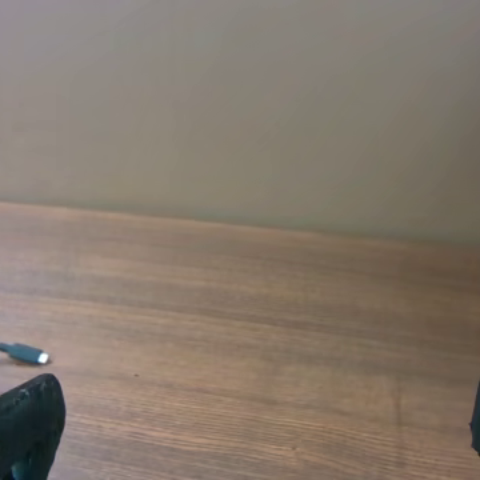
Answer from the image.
Would lining up on the small connector at (27,354) mean heading right? True or false?

False

Robot self-check: advance 48 cm in gripper direction; still short of the small connector at (27,354)? True or false?

False

